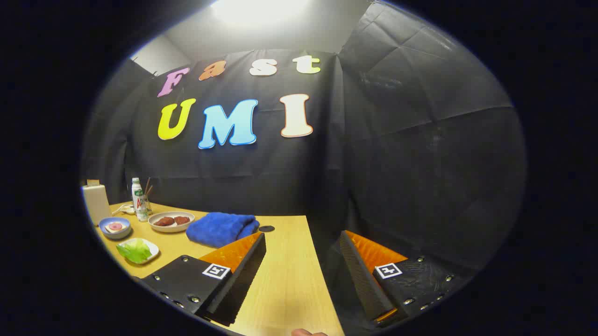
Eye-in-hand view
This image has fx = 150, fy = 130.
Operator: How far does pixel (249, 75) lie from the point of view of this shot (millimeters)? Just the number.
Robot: 732
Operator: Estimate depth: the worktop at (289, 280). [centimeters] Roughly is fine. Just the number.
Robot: 21
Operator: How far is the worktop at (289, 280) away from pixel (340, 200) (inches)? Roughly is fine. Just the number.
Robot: 25
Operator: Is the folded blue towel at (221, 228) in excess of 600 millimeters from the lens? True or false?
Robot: False.
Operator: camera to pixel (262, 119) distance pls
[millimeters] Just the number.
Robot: 742
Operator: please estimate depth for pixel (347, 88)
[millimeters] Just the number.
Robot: 756
